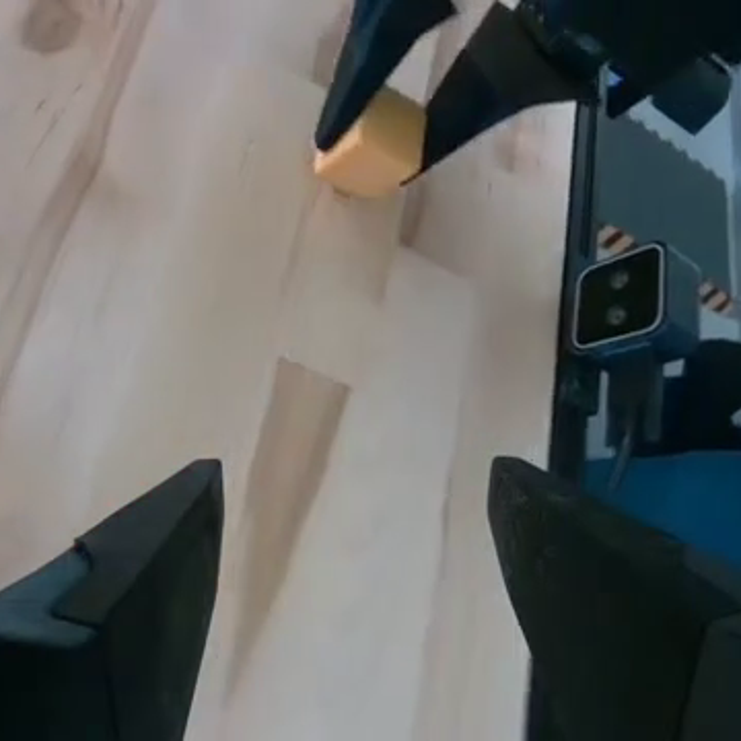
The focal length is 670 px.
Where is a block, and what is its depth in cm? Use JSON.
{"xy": [371, 143], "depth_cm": 24.4}
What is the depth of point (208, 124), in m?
0.26
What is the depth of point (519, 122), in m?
0.34
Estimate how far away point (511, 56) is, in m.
0.23
